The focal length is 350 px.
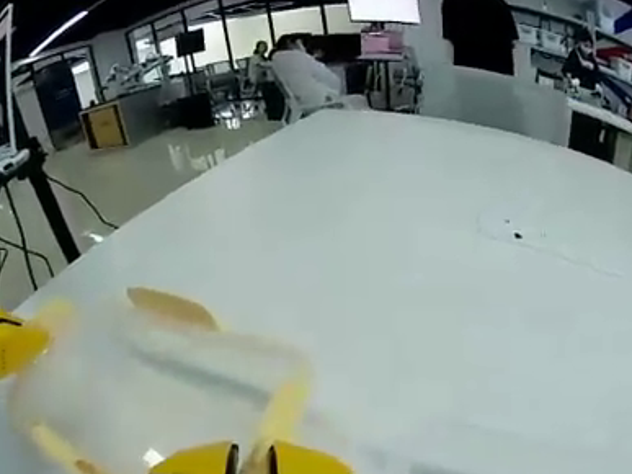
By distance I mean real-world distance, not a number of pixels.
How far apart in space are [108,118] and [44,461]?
4598 mm

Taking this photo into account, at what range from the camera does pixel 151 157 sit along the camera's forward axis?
3268 mm

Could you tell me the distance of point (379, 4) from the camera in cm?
219.7

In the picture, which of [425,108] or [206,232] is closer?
[206,232]

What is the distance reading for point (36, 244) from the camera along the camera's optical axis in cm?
188.8

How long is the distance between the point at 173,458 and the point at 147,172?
3194 millimetres

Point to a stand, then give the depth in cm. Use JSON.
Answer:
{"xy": [53, 205], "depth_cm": 53.3}

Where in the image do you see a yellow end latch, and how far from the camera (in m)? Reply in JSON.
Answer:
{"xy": [286, 406], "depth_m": 0.201}

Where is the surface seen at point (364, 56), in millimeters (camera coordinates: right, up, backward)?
(457, 1466, -2517)

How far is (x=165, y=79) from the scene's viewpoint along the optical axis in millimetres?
4183

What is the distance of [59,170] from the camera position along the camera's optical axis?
353.9 cm

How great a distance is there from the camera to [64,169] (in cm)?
355.7

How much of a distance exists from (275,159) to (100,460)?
0.549 m

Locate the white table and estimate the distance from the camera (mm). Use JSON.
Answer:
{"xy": [490, 283], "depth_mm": 299}

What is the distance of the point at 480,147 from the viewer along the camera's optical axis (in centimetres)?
67.5

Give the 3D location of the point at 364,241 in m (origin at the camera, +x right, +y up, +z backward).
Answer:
(0.053, -0.004, -0.367)

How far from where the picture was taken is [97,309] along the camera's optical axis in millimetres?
285

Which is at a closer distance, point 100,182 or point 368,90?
point 100,182

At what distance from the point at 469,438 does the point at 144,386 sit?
0.750 ft

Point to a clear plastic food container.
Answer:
[164, 365]

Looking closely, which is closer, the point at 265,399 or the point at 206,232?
the point at 265,399
